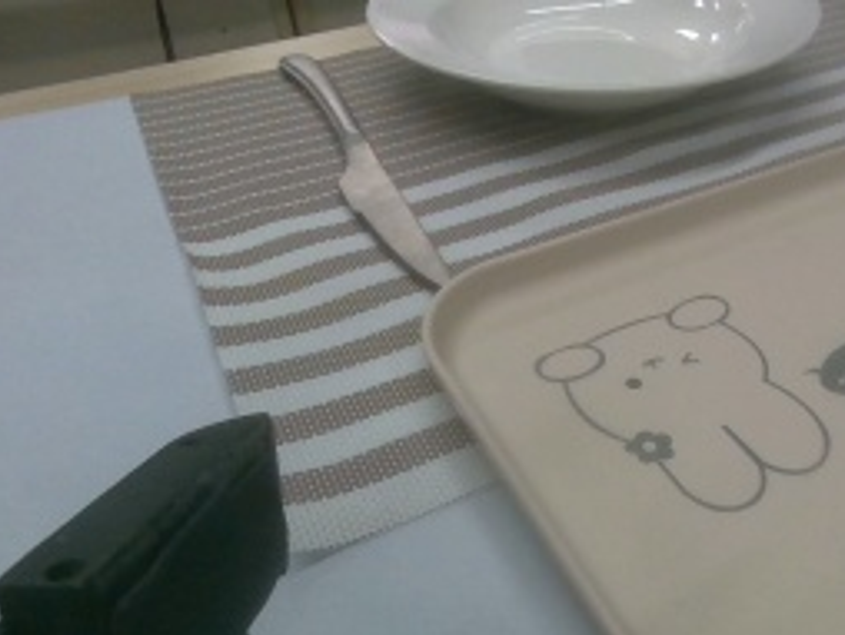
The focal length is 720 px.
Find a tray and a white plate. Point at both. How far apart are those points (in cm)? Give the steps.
Tray: at (703, 364), depth ≈ 21.3 cm
White plate: at (567, 54), depth ≈ 36.7 cm
Gap in the image plane ≈ 16.9 cm
Depth gap = 36.7 - 21.3 = 15.4 cm
Distance = √(gap in the image plane² + depth gap²) = √(16.9² + 15.4²) = 22.9 cm
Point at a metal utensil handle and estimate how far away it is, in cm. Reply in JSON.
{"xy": [301, 68], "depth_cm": 36.3}
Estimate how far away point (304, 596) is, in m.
0.17
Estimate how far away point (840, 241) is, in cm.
25.4
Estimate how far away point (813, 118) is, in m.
0.32
